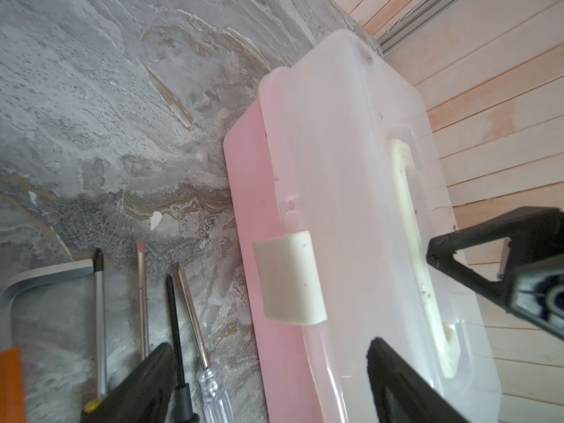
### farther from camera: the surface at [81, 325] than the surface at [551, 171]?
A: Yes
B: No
B: No

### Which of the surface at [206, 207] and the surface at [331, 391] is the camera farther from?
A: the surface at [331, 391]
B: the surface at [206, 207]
B: the surface at [206, 207]

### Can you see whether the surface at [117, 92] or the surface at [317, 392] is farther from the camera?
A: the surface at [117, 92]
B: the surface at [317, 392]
A: the surface at [117, 92]

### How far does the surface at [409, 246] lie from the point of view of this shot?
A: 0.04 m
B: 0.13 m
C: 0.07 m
B: 0.13 m

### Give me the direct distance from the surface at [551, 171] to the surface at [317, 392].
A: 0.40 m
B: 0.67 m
B: 0.67 m

